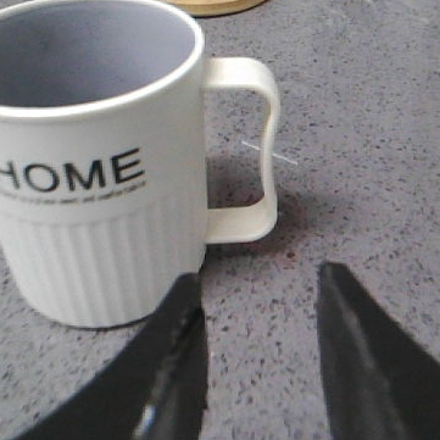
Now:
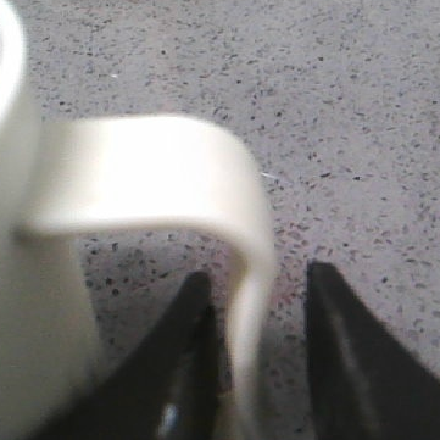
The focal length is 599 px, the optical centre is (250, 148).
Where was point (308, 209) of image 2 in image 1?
[302, 139]
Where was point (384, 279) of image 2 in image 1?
[340, 171]
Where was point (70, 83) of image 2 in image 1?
hidden
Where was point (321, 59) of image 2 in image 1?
[315, 61]
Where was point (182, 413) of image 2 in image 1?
on the gripper
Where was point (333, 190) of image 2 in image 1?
[317, 131]
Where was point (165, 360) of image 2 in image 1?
on the gripper
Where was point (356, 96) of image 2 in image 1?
[335, 83]
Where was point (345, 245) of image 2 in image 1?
[321, 156]
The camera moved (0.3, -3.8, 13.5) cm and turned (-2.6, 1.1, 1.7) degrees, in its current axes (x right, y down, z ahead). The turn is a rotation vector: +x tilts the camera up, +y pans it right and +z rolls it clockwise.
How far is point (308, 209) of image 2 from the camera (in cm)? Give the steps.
In image 1: (302, 139)
Lens distortion: small
Corrected for the turn = (302, 139) rotated by (2.6, -1.1, -1.7) degrees = (290, 110)
Parallax in y = 110 - 209 = -99 px
Pixels from centre = 110 - 148 = -38 px
Depth = (focal length * move down - pixels from centre * move ahead) / parallax = (599 * (-3.8) - (-38) * 13.5) / (-99) = (-2276.2 - (-513)) / (-99) = -1763.2 / (-99) = 17.8 cm
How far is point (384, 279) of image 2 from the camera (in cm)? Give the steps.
In image 1: (340, 171)
Lens distortion: small
Corrected for the turn = (340, 171) rotated by (2.6, -1.1, -1.7) degrees = (328, 141)
Parallax in y = 141 - 279 = -138 px
Pixels from centre = 141 - 148 = -7 px
Depth = (focal length * move down - pixels from centre * move ahead) / parallax = (599 * (-3.8) - (-7) * 13.5) / (-138) = (-2276.2 - (-94.5)) / (-138) = -2181.7 / (-138) = 15.8 cm
